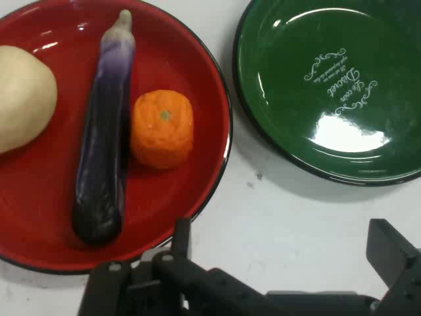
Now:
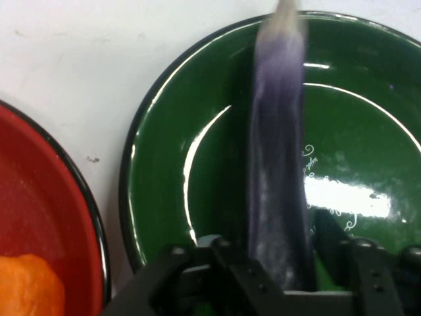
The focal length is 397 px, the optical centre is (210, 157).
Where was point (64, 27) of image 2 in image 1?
out of view
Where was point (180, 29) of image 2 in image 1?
out of view
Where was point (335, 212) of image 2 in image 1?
[355, 85]
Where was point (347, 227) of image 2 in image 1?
[362, 94]
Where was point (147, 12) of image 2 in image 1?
out of view
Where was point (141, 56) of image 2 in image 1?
out of view
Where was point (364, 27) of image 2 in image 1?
out of view
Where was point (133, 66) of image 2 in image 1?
out of view
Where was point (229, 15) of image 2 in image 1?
out of view
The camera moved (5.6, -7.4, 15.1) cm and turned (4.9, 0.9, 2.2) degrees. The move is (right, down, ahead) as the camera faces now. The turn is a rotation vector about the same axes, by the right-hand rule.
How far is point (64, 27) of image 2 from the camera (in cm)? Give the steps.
Same point in image 1: out of view, so can't triangulate
Depth by eye ~ 27.1 cm
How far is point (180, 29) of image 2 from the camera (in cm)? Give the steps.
Same point in image 1: out of view, so can't triangulate
Depth by eye ~ 27.6 cm
